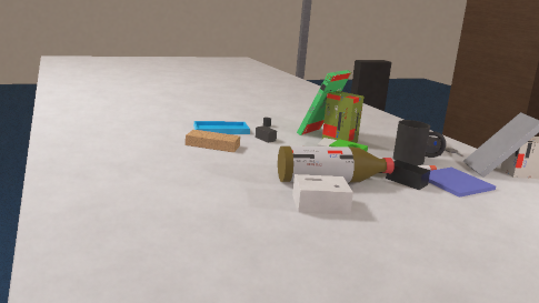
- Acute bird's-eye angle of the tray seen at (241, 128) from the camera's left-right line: 14°
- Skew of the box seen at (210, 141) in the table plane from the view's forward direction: 80°
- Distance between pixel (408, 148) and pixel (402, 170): 5 inches
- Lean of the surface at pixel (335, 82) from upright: 23°
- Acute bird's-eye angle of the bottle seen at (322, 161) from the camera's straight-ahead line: 78°
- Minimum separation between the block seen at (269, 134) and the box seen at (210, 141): 3 inches
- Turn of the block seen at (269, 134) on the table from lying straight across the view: 48°
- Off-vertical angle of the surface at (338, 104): 0°
